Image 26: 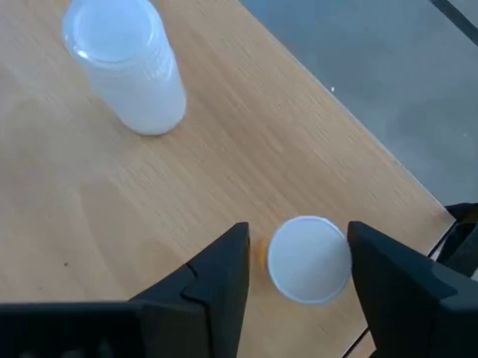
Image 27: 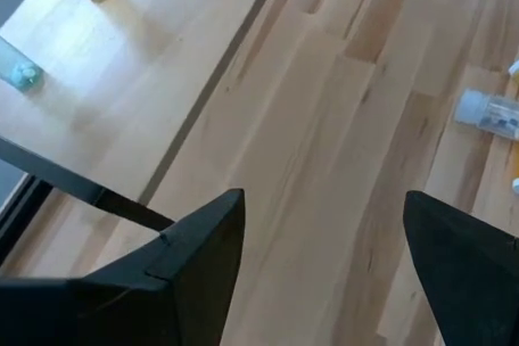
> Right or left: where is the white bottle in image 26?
Left.
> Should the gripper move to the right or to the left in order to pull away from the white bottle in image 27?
Left.
